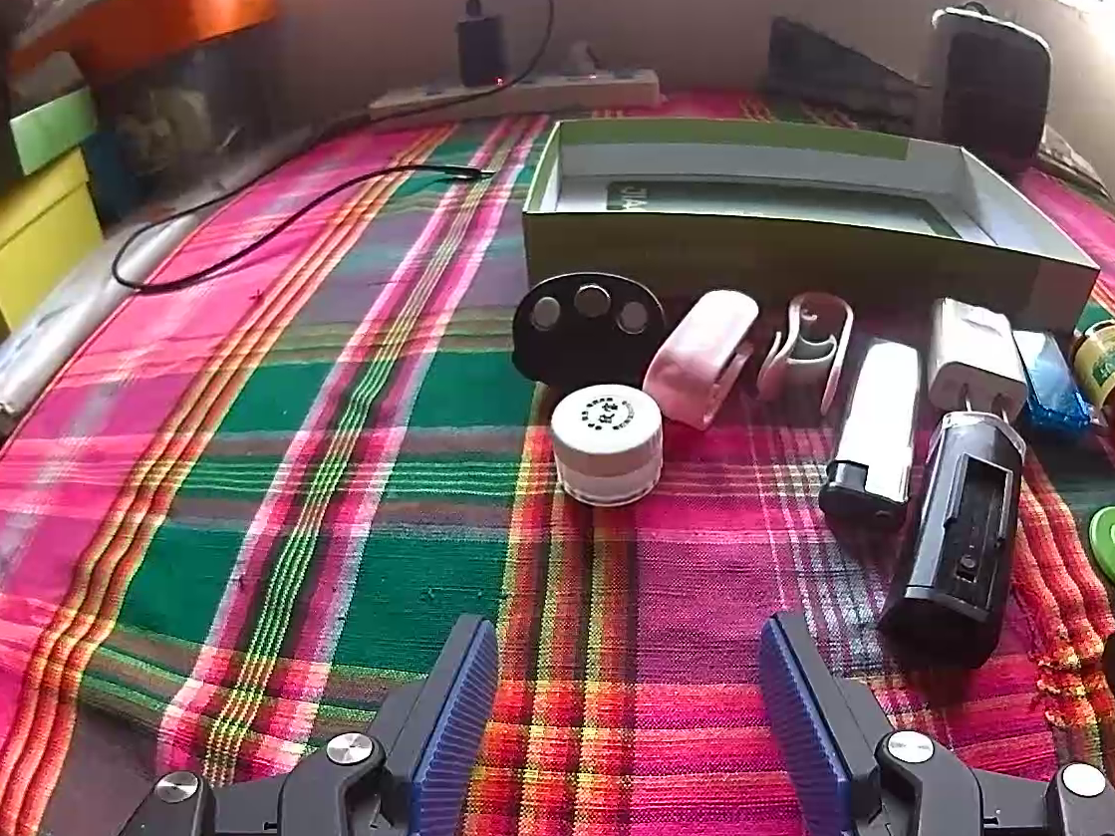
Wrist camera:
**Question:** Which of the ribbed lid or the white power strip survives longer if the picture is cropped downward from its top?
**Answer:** the ribbed lid

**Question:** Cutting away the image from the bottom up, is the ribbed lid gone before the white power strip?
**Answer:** yes

